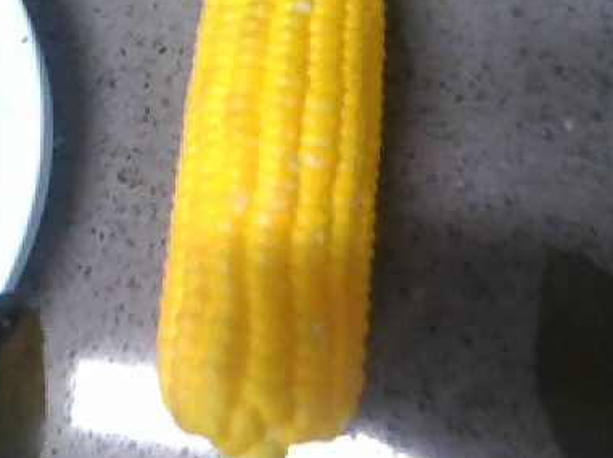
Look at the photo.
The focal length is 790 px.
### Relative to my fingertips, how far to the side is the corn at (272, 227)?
left by 0.005 m

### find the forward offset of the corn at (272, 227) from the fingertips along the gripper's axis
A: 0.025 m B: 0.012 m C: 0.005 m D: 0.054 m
D

